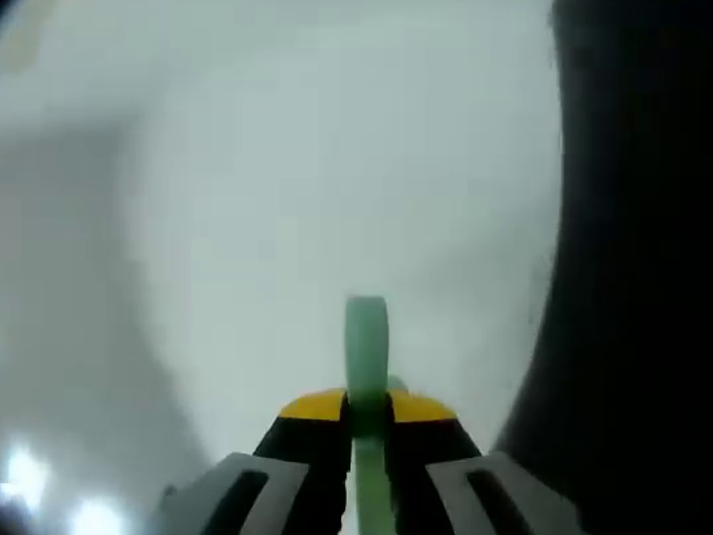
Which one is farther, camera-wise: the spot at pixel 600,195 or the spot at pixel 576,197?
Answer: The spot at pixel 576,197
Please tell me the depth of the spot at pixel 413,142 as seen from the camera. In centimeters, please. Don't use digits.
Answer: Forty-eight centimetres
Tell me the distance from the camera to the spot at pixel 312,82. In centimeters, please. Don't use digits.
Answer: Forty-eight centimetres
